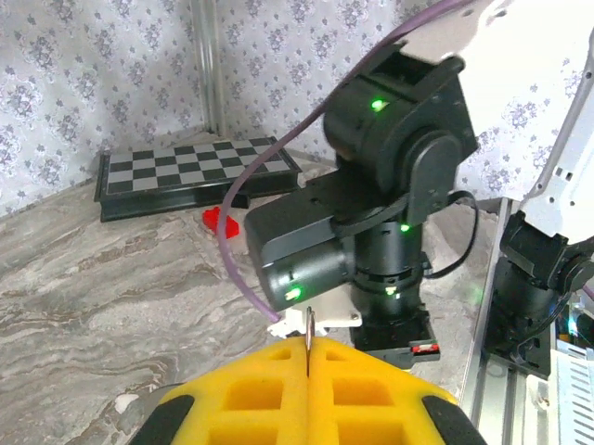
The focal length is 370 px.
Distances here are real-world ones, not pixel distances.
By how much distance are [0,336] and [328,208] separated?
1.402 ft

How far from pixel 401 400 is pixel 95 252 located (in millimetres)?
571

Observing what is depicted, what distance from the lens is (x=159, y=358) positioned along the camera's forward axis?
0.397 metres

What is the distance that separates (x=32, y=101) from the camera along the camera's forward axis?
603 mm

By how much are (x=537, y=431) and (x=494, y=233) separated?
342 mm

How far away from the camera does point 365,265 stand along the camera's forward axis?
0.835ft

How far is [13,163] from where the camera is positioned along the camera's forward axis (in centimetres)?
60.5

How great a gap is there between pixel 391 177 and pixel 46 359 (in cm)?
41.3

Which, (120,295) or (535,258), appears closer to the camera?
(535,258)

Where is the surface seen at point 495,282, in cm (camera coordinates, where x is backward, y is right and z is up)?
(-51.7, 27.7, -8.5)

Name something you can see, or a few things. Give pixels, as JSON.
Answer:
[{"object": "keyring", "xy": [308, 330]}]

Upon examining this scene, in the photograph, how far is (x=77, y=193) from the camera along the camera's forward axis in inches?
26.25

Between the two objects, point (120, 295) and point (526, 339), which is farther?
point (120, 295)

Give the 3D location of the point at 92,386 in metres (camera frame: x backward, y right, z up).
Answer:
(-0.367, -0.213, -0.166)

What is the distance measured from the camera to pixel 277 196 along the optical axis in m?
0.686

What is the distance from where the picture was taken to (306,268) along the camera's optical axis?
22.5 centimetres

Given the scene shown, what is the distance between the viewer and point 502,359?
0.405 metres

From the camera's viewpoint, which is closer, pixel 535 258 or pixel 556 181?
pixel 556 181
